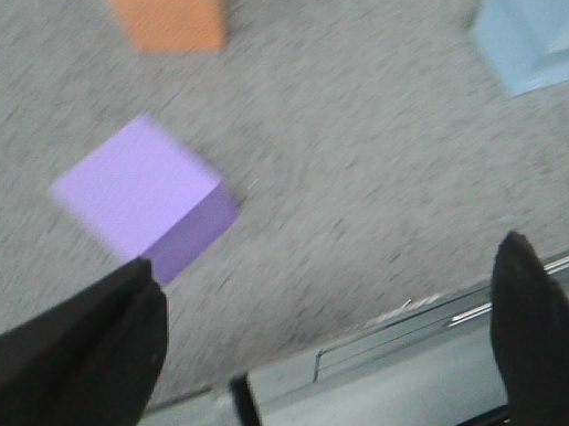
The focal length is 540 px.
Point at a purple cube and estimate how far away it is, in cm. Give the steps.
Position in the image: (153, 201)
Opposite edges: (96, 150), (204, 248)
Size in the image = √((204 − 96)² + (248 − 150)²) = 146 px
Physical size ≈ 7.9 cm
Depth = focal length × physical size / size in the image = 540 × 7.9 / 146 = 29.2 cm
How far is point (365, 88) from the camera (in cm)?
36.9
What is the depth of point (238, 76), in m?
0.37
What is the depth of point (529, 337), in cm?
9.3
